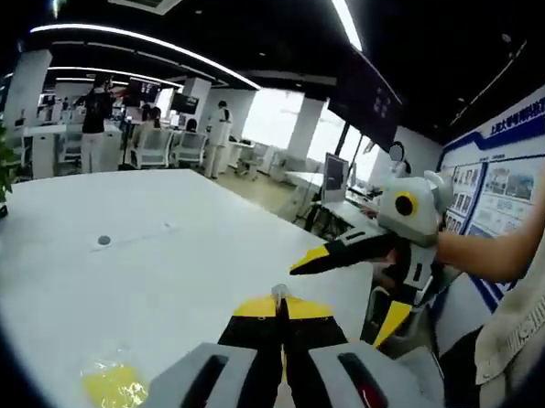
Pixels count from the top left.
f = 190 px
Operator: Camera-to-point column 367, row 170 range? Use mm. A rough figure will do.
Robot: Point column 367, row 170 sits about 4219 mm away.
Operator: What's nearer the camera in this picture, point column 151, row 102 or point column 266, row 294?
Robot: Should be point column 266, row 294.
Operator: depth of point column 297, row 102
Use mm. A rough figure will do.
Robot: Roughly 4857 mm.
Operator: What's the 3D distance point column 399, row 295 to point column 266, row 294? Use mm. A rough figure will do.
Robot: 329 mm
